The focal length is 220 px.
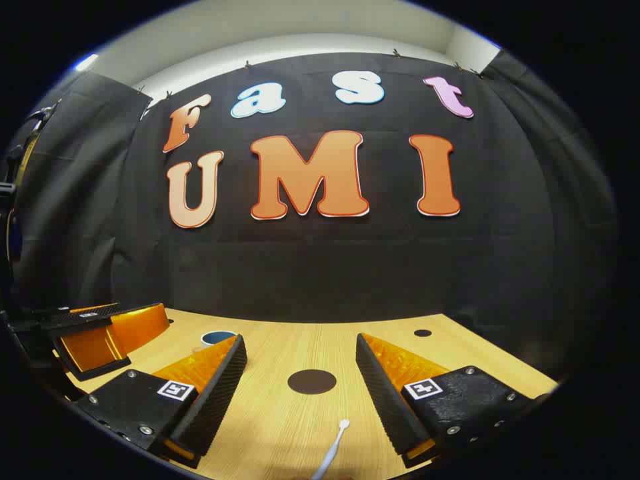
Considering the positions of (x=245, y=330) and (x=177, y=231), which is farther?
(x=177, y=231)

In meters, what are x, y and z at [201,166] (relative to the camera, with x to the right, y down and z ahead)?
(-0.413, -0.304, 0.632)

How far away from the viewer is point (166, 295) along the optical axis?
2.134ft

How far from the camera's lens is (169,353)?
0.335 m

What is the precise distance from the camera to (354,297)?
0.590 metres

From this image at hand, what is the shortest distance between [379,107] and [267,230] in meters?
0.596

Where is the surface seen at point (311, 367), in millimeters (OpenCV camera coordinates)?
(-9, 283, 349)

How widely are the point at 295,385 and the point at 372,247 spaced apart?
0.432 m

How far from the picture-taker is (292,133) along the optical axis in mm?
596

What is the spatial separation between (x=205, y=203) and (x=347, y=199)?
0.463m

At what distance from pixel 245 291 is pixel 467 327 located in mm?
779

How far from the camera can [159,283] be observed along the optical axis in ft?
2.110

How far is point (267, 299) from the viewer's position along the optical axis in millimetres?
615

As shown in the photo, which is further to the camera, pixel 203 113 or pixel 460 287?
pixel 203 113

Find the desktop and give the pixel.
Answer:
(469, 347)

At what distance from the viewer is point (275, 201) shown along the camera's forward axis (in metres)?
0.598

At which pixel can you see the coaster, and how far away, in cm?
(312,381), 29.8 cm

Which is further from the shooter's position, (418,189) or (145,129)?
(145,129)

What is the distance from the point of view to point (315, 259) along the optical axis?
23.41 inches
